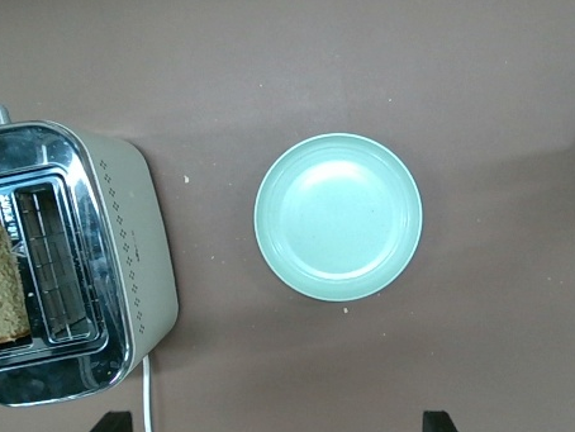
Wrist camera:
the point at (205, 422) camera depth ... 62.4 cm.
the point at (222, 300) camera distance ... 61.4 cm.
the point at (103, 44) camera distance ... 60.3 cm.
farther from viewpoint the point at (103, 142) vs the point at (194, 210) ... The point at (194, 210).
the point at (312, 4) z distance from camera ... 59.0 cm.
dist the point at (205, 422) to the point at (194, 210) ... 27.2 cm.
depth at the point at (551, 110) ... 58.6 cm.
